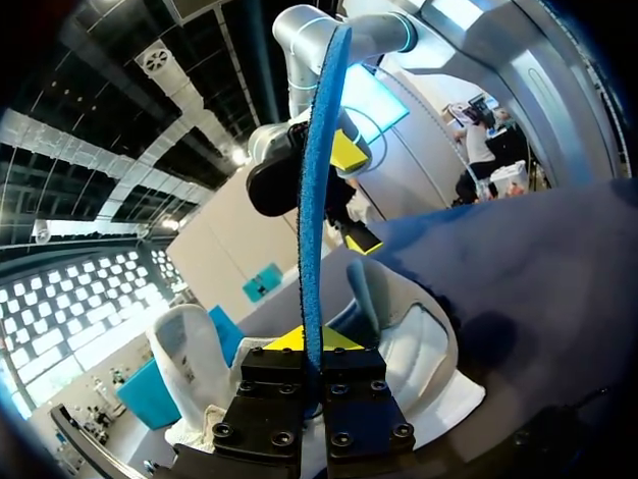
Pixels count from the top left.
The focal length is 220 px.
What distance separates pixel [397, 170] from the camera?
~213 cm
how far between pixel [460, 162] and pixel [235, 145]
~594 cm
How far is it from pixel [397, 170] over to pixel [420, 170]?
~28 cm
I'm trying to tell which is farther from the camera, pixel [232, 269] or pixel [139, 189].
pixel [139, 189]
